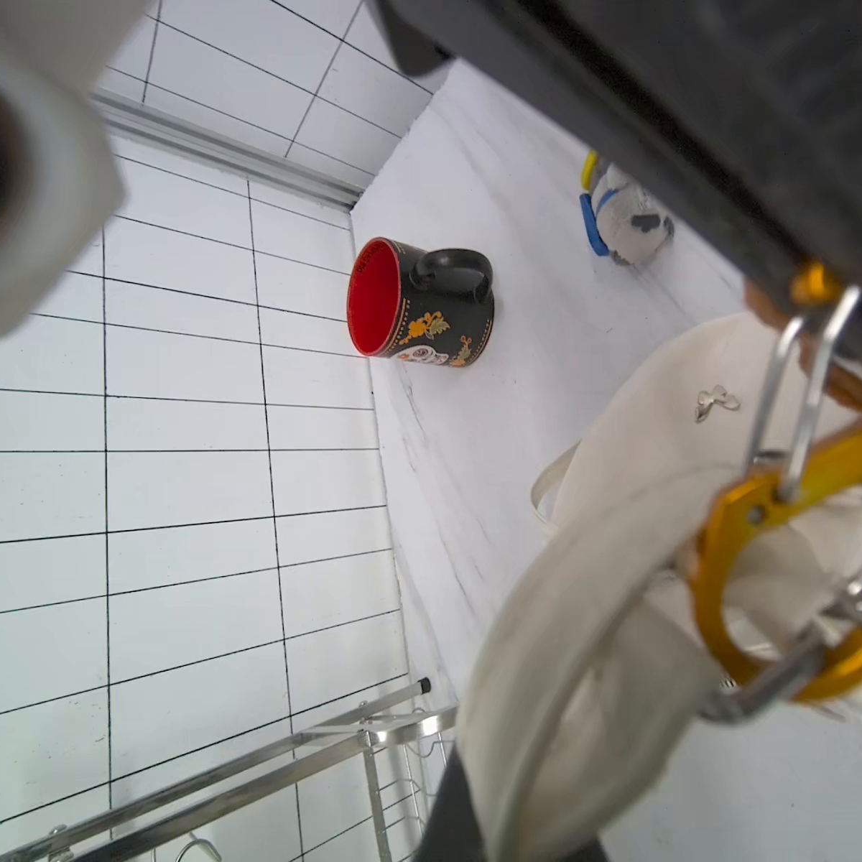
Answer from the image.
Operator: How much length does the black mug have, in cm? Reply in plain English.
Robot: In the real world, the longest dimension of the black mug is about 14.7 centimetres.
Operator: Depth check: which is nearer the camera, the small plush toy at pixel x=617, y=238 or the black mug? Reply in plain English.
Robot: Of the two, the small plush toy at pixel x=617, y=238 and the black mug, the one nearest the camera is the small plush toy.
